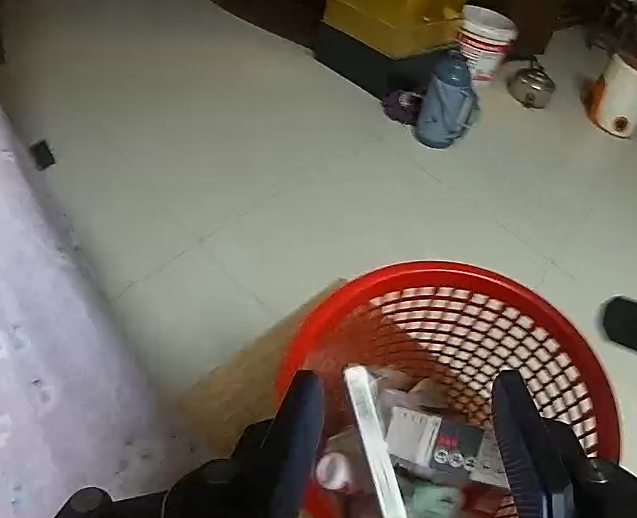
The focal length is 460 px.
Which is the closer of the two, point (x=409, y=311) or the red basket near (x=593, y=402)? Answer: The red basket near (x=593, y=402)
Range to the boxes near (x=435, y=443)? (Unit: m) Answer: 0.28 m
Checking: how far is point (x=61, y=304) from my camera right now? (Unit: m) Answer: 0.29 m
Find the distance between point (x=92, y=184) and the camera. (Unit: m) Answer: 1.46 m
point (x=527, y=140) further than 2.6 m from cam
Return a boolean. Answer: False
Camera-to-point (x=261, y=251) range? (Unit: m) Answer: 1.33 m
